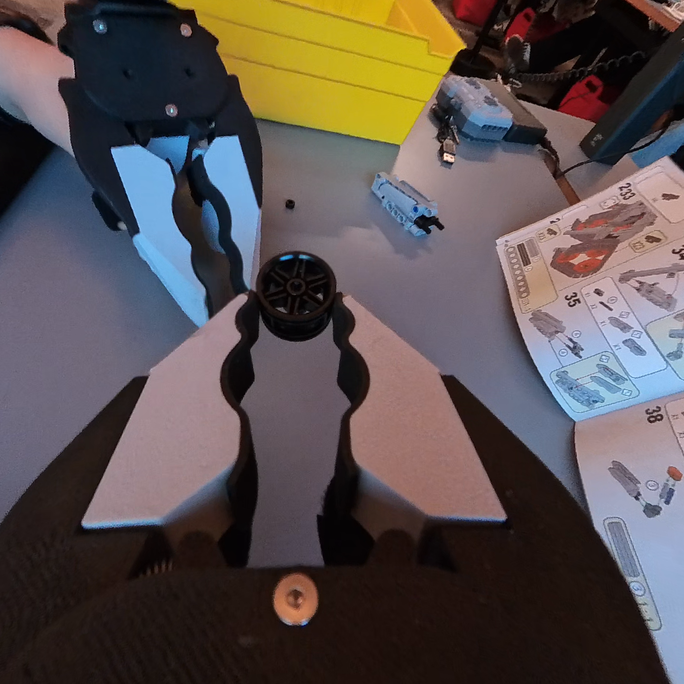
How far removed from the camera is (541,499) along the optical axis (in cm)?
7.1

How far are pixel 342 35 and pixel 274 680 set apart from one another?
0.400 meters

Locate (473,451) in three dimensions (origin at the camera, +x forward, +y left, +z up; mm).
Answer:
(78, -24, -21)

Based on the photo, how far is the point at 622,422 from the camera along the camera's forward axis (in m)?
0.251

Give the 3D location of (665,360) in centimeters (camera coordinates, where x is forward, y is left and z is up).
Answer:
(23.8, -17.8, -0.9)

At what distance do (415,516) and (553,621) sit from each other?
0.021 m

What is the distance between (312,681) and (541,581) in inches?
1.40

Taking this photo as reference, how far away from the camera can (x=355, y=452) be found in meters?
0.076

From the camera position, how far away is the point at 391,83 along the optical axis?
0.359 metres

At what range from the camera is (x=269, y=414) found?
0.685 ft

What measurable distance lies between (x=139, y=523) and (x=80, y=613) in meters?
0.015

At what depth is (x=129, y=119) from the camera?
169 millimetres

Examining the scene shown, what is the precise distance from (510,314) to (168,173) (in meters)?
0.266

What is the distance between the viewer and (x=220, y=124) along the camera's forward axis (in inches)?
7.81

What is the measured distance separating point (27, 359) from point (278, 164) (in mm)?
254

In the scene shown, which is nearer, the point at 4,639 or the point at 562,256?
the point at 4,639

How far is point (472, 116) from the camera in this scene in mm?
459

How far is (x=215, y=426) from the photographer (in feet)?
0.257

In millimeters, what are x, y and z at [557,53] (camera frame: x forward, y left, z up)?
(2812, -1475, 2024)
